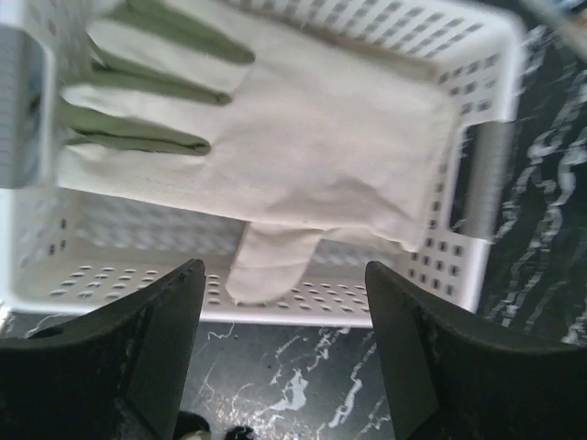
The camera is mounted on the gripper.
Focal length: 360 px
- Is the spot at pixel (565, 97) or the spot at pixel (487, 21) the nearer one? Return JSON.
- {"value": "spot at pixel (487, 21)"}
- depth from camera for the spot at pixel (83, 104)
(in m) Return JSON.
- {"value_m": 0.202}
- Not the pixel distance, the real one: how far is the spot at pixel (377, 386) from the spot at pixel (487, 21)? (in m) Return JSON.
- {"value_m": 0.308}
